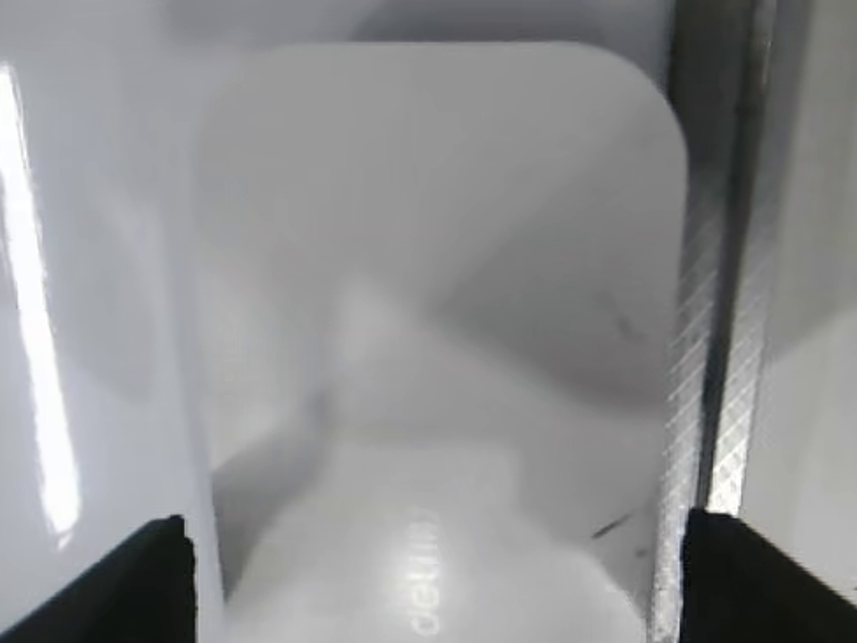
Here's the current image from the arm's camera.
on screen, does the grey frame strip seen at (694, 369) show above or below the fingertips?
Above.
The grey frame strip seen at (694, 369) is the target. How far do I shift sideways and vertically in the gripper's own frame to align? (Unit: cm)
Right 4 cm, up 2 cm.
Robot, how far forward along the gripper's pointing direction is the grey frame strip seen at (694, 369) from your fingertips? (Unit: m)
0.02 m.
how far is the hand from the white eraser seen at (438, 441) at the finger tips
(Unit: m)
0.02 m.
